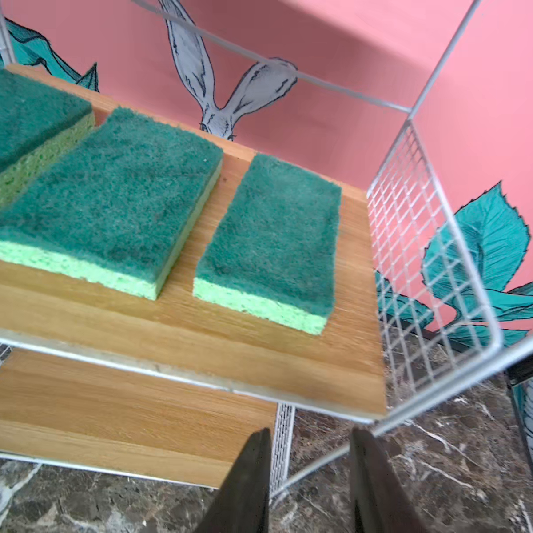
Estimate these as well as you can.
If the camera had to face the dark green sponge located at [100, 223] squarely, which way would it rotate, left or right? left
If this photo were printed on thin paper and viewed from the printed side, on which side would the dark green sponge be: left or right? left
